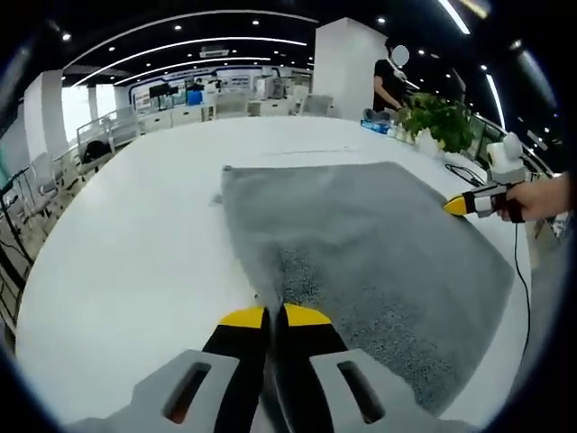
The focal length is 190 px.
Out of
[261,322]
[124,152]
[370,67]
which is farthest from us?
[370,67]

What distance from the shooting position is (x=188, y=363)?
4.9cm

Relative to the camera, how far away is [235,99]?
2226 mm

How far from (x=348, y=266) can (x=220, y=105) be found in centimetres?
273.8

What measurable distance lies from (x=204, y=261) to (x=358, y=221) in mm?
159

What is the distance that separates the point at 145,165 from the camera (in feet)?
1.168

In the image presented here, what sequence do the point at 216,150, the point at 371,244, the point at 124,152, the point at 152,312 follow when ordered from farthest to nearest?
the point at 124,152, the point at 216,150, the point at 371,244, the point at 152,312

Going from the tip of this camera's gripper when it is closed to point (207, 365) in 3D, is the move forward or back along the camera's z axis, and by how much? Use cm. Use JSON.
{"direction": "back", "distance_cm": 7.3}

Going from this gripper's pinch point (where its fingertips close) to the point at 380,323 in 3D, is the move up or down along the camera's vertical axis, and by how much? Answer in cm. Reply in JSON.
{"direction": "down", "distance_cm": 2.4}

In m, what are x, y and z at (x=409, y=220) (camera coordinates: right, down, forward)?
(0.157, 0.002, 0.199)

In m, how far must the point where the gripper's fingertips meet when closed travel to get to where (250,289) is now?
0.029

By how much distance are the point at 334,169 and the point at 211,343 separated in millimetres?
279

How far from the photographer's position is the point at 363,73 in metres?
2.270

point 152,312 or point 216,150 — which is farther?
point 216,150

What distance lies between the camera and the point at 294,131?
23.53 inches

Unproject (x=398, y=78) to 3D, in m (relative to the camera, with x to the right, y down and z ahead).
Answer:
(0.994, -1.205, 1.079)

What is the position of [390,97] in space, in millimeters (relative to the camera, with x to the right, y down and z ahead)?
(853, -953, 1099)

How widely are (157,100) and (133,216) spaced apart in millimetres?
5898

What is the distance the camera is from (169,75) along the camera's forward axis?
12.746ft

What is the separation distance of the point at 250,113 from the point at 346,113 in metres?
1.492

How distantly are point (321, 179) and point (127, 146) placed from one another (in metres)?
0.796

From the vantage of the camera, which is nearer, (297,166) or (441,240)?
(441,240)

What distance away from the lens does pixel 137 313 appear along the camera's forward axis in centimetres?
10.9

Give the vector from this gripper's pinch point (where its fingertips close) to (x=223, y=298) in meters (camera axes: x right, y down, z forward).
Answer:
(-0.044, 0.011, 0.011)

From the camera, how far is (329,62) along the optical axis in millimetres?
2640

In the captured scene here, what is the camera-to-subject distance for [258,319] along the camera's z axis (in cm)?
8.8

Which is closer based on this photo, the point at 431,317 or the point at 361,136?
the point at 431,317
